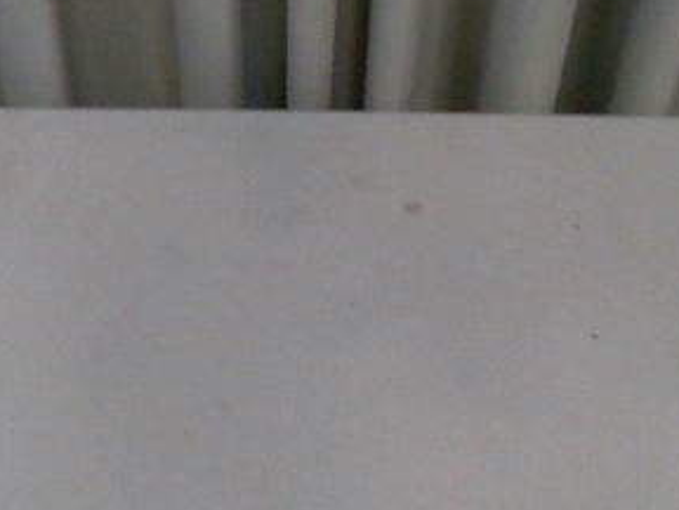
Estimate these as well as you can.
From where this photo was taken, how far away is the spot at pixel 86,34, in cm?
It's roughly 57.9 cm from the lens.
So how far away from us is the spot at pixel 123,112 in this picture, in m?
Looks like 0.538 m.
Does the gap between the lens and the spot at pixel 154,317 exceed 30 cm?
yes
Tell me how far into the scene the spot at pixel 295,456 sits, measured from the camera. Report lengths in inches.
About 13.2 in from the camera.
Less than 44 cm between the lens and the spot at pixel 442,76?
no
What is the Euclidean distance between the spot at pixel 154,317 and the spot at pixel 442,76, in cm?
approx 27.6 cm
